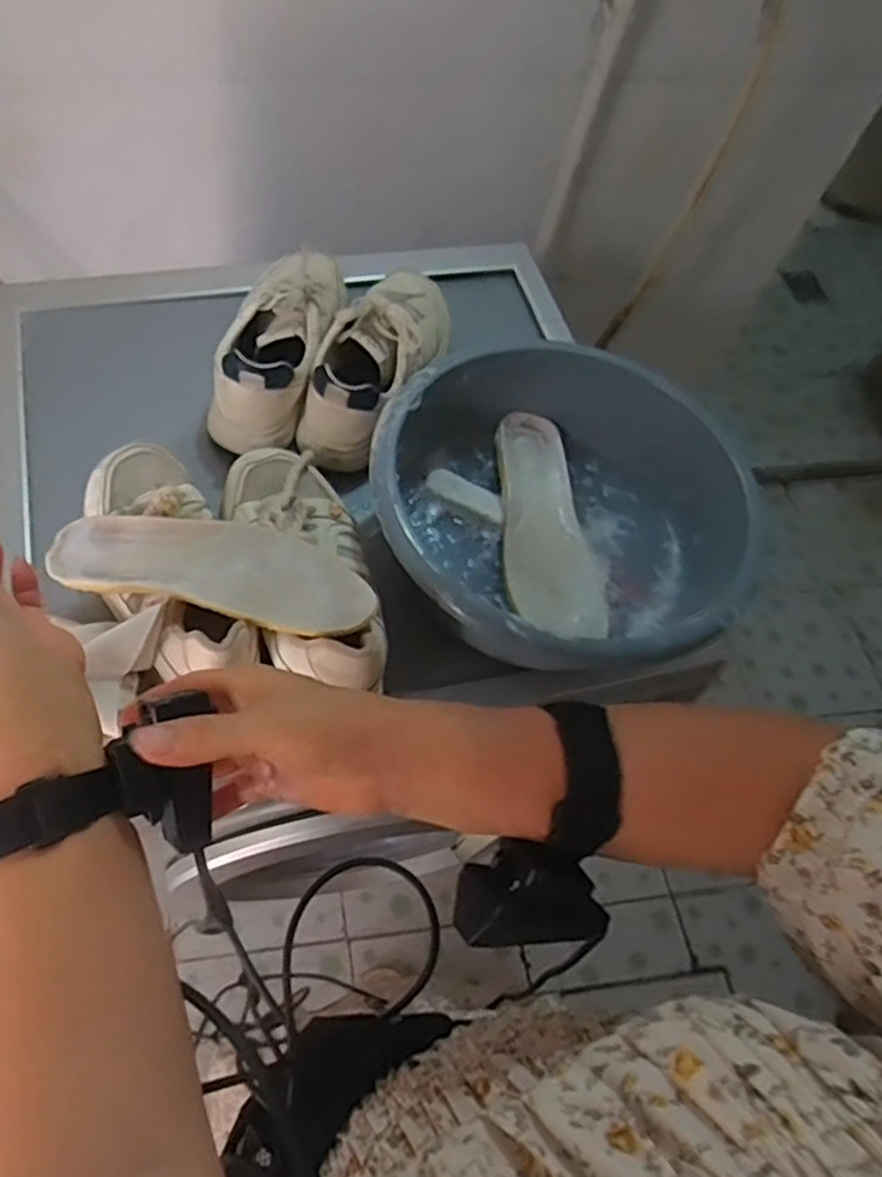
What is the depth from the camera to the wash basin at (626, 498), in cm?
61.4
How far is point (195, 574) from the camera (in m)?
0.542
